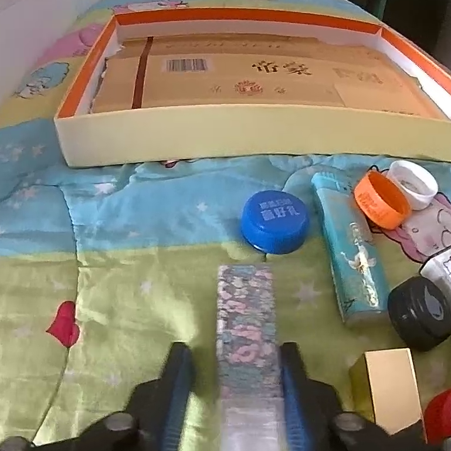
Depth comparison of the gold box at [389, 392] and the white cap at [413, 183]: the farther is the white cap.
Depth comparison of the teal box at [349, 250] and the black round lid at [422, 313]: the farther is the teal box.
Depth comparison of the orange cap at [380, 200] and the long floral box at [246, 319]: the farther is the orange cap.
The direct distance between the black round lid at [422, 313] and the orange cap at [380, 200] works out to 6 centimetres.
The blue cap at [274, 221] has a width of 3 centimetres.
